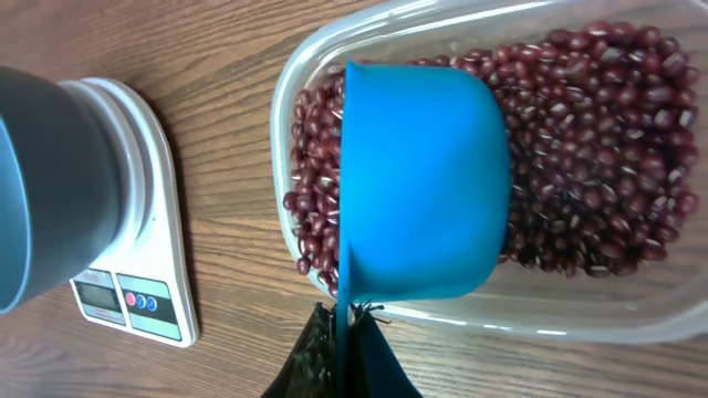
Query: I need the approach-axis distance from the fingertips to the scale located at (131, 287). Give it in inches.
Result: 6.7
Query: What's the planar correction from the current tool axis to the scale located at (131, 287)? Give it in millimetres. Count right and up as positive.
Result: [-188, -125]
